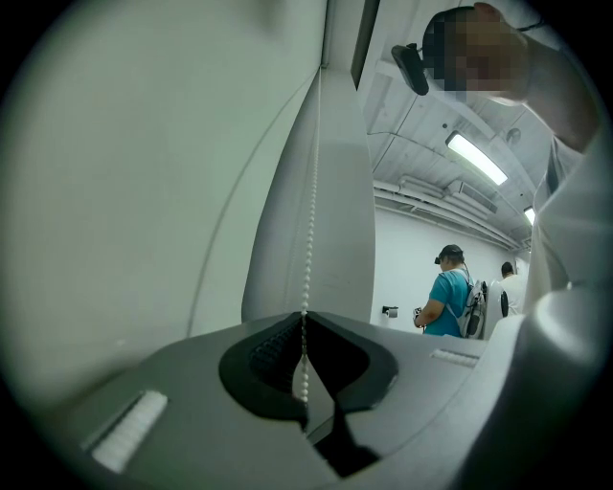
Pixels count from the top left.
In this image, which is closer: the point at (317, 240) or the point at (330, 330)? The point at (330, 330)
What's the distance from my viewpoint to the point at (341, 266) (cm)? 24.3 centimetres
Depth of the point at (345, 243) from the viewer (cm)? 25.5 centimetres
